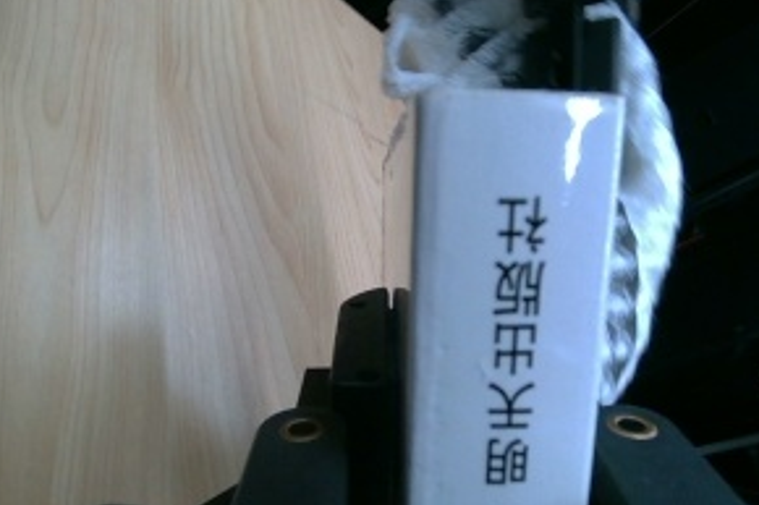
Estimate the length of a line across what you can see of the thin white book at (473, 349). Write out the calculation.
Physical size ≈ 1.9 cm
Opposite edges: (406, 347), (597, 354)
Size in pixels = sqrt((597 - 406)^2 + (354 - 347)^2) = 191 px
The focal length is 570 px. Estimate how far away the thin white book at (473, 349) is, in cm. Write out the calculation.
Depth = focal length * physical size / size in pixels = 570 * 1.9 / 191 = 5.7 cm
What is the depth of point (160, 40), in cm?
30.2
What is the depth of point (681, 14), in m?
1.253
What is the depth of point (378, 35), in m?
0.537
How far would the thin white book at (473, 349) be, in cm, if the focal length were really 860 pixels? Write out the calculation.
Depth = focal length * physical size / size in pixels = 860 * 1.9 / 191 = 8.6 cm
